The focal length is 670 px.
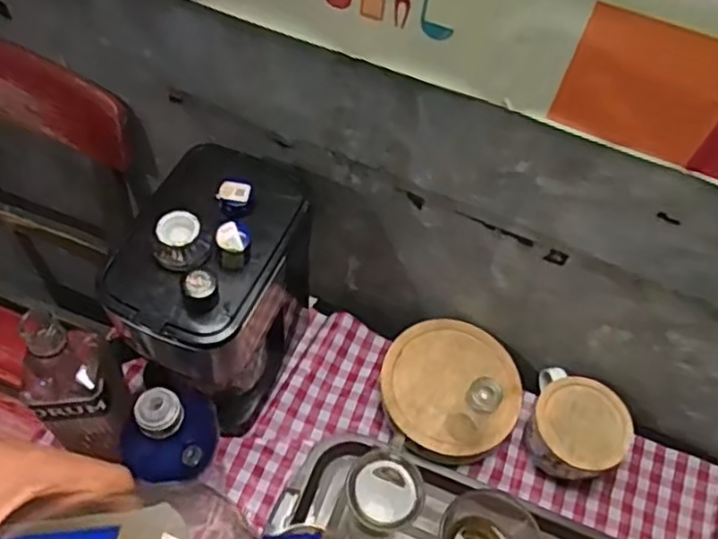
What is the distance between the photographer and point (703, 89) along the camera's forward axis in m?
0.458

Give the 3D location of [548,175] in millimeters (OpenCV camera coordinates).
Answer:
(160, -80, 576)

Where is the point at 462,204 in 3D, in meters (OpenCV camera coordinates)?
(0.098, -0.061, 0.638)

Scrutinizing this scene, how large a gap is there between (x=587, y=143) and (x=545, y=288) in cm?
19.0

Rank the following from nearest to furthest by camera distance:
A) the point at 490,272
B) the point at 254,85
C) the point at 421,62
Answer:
the point at 421,62 < the point at 254,85 < the point at 490,272

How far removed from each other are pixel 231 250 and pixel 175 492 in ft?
0.760

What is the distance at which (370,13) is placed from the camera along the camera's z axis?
1.698 ft

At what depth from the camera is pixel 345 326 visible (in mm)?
804

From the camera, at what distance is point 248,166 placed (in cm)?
62.7

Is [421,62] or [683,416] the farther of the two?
[683,416]

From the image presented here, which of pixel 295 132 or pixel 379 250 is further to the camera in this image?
pixel 379 250

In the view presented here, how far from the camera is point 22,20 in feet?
2.322

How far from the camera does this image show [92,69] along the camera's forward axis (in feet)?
2.383

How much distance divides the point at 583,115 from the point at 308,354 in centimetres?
42.2

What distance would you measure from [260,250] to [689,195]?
34.6 cm

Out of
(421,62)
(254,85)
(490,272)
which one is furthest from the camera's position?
(490,272)

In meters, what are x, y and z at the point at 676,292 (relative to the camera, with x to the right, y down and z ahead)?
(0.285, 0.021, 0.618)

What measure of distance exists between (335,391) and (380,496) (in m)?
0.140

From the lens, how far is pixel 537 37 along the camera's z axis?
47.8 cm

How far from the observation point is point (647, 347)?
0.686m

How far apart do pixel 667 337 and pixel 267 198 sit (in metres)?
0.407

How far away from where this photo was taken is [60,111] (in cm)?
73.3

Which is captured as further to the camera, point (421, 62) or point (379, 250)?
point (379, 250)
